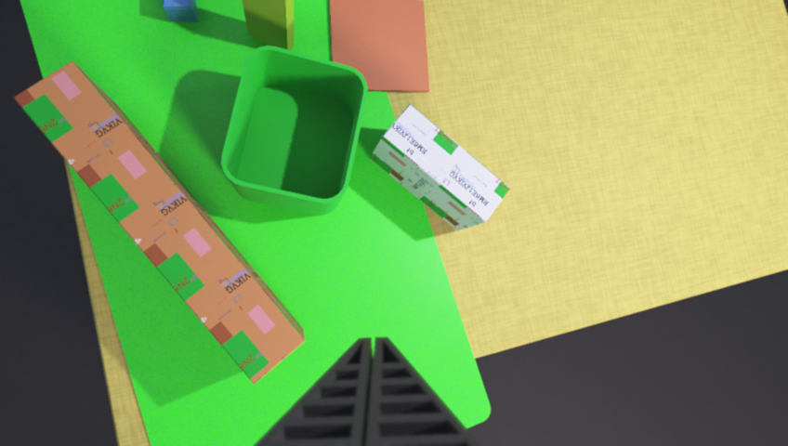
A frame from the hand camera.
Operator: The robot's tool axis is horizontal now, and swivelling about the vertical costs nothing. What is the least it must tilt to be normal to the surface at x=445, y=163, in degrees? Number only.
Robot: 90
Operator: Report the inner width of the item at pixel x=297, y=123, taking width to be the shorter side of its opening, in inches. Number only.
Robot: 3
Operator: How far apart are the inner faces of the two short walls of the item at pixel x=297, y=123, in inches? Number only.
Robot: 4
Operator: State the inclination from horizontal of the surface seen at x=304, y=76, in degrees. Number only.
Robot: 90
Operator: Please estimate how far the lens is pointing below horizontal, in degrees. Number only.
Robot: 77
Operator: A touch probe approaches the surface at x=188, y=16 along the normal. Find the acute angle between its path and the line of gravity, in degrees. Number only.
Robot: 90
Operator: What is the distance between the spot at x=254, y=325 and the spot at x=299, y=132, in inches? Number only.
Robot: 7
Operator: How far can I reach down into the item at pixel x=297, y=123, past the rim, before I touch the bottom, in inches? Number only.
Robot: 3
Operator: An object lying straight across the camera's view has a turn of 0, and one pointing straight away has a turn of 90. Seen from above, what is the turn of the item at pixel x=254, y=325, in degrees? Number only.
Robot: 50
